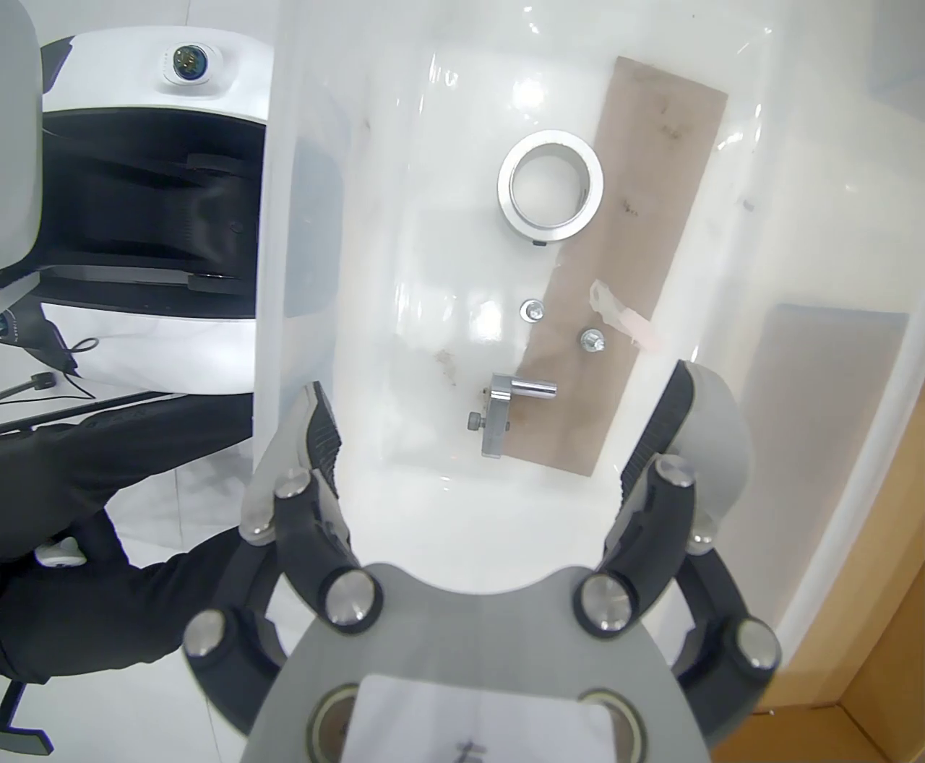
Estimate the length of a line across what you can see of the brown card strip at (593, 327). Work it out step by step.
Actual size ≈ 21.5 cm
Opposite edges: (549, 465), (674, 75)
Size in the image = √((674 - 549)² + (465 - 75)²) = 410 px
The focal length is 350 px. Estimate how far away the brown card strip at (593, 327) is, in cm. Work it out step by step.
Depth = focal length × actual size / size in the image = 350 × 21.5 / 410 = 18.4 cm
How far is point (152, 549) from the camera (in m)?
1.054
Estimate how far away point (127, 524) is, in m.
1.034
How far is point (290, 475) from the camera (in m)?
0.085
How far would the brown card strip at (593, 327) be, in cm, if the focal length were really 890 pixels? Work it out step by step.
Depth = focal length × actual size / size in the image = 890 × 21.5 / 410 = 46.7 cm
